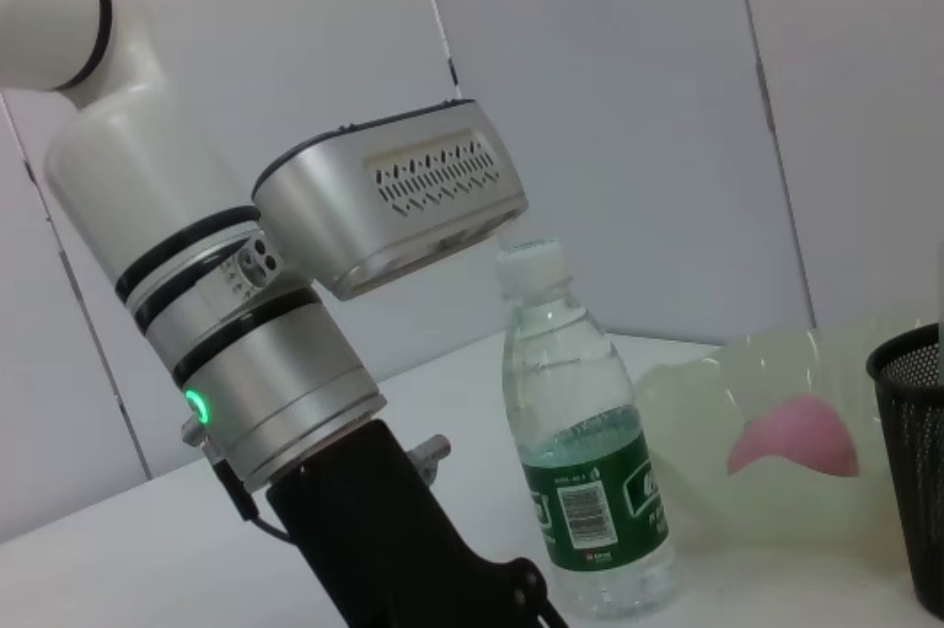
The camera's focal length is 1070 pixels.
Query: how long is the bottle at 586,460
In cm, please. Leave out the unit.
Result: 17.8
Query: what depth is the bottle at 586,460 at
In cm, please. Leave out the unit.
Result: 47.8
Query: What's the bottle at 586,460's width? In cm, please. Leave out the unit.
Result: 5.9
